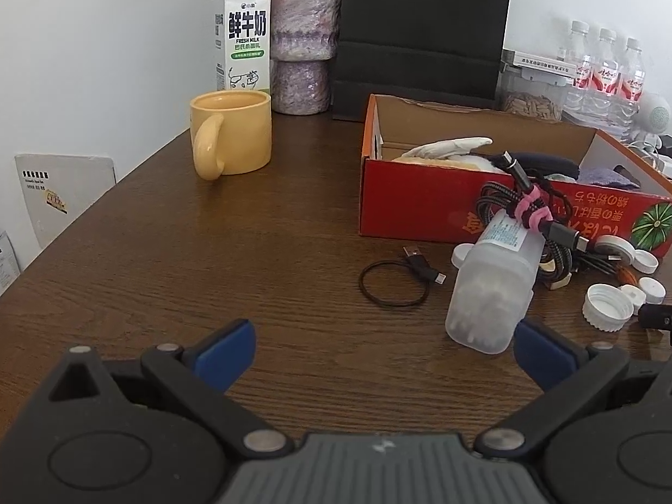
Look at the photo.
[request] Shove the frosted plastic bottle seen at (491, 296) away from the yellow mug: does it go left or right in this picture?
[reply] Right
[request] Claim one: the yellow mug sits left of the frosted plastic bottle seen at (491, 296). Claim two: the yellow mug sits right of the frosted plastic bottle seen at (491, 296). Which claim is true, the second claim or the first claim?
[reply] The first claim
[request] If the camera's view of one object were obstructed by the other after lining them up, which would be doing the obstructing, the yellow mug or the frosted plastic bottle seen at (491, 296)?
[reply] The frosted plastic bottle
[request] If the arm drove the camera straight at either of the yellow mug or the frosted plastic bottle seen at (491, 296) at the same speed, which would leave less time to stop before impact?
[reply] The frosted plastic bottle
